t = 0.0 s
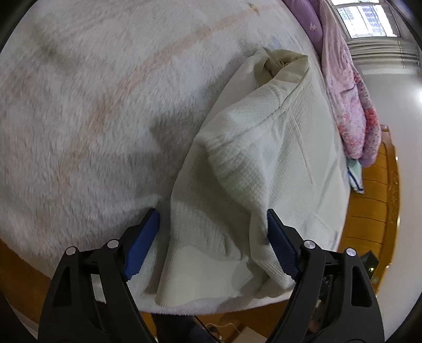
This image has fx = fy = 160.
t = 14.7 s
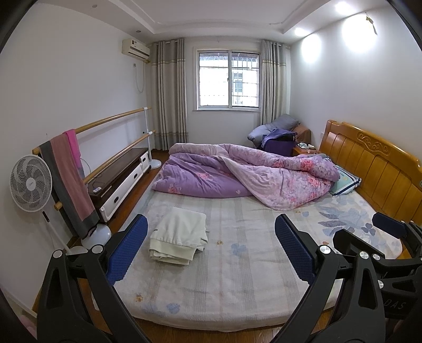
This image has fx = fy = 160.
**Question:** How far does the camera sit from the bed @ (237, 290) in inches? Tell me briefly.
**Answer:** The bed @ (237, 290) appears at a camera distance of 22.6 inches.

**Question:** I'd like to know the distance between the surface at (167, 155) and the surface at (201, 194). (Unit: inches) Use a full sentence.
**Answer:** Measured point to point, the surface at (167, 155) and the surface at (201, 194) are 96.6 inches apart.

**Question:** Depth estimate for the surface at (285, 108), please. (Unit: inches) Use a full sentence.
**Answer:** Seen from the camera, the surface at (285, 108) lies at a depth of 126.5 inches.

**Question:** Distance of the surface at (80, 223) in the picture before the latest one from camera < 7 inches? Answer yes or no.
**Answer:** yes

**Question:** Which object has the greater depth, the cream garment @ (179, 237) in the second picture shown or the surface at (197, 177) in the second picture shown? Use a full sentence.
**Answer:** Of the pair the cream garment @ (179, 237) in the second picture shown and the surface at (197, 177) in the second picture shown, the one farther out is the surface at (197, 177) in the second picture shown.

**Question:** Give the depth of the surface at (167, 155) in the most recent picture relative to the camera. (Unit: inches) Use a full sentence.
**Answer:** From the lens, the surface at (167, 155) in the most recent picture is about 136.9 inches away.

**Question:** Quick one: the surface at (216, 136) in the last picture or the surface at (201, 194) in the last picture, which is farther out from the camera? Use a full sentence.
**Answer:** Between the surface at (216, 136) in the last picture and the surface at (201, 194) in the last picture, the one that lies farther from the camera is the surface at (216, 136) in the last picture.

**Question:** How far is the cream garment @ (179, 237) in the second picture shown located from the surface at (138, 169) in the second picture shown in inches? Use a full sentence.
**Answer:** The segment joining the cream garment @ (179, 237) in the second picture shown and the surface at (138, 169) in the second picture shown has a length of 75.0 inches.

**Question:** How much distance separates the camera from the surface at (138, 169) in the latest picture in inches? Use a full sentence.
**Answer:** Looking through the camera, the surface at (138, 169) in the latest picture is about 91.8 inches away.

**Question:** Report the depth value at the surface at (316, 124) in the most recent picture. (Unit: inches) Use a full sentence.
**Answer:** In camera coordinates, the surface at (316, 124) in the most recent picture has a depth of 88.2 inches.

